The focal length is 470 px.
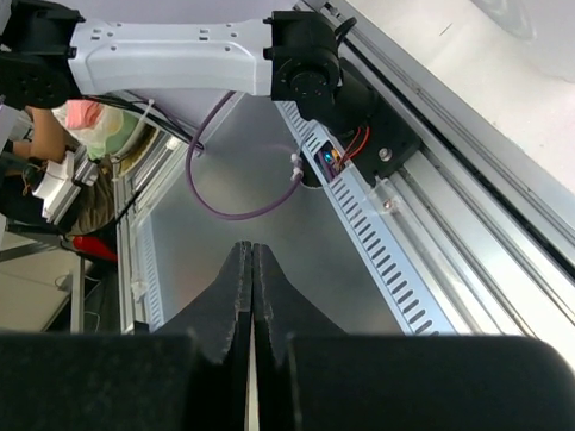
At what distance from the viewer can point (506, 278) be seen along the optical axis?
0.371 metres

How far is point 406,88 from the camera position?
51.8 cm

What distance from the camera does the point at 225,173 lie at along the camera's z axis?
2.406 ft

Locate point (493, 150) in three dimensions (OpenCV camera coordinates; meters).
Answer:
(0.180, -0.057, 0.417)

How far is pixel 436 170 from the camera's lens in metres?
0.451

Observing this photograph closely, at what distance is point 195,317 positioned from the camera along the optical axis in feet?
0.288

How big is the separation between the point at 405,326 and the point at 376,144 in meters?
0.193

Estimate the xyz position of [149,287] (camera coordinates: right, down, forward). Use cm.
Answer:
(-23.5, 12.2, 78.3)

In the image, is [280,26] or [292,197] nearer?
[280,26]

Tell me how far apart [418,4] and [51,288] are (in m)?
3.152

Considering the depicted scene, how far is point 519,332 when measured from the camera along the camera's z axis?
0.352 metres

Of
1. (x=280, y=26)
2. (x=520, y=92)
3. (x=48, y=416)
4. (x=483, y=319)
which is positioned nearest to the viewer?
(x=48, y=416)

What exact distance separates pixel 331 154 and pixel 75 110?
614 millimetres

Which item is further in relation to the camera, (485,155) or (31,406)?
(485,155)

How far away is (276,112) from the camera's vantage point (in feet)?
2.245

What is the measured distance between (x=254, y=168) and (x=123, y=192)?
475 millimetres

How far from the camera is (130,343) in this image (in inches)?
1.34

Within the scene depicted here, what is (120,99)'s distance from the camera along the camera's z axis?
74.5 centimetres

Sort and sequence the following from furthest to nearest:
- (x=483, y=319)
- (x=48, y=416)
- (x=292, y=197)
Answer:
(x=292, y=197)
(x=483, y=319)
(x=48, y=416)

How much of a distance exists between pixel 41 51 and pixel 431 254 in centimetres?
40.3

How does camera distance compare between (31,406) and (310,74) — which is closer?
(31,406)

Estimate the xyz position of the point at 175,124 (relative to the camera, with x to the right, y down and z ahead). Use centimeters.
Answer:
(-19.9, -16.2, 81.2)

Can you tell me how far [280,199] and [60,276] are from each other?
116.39 inches
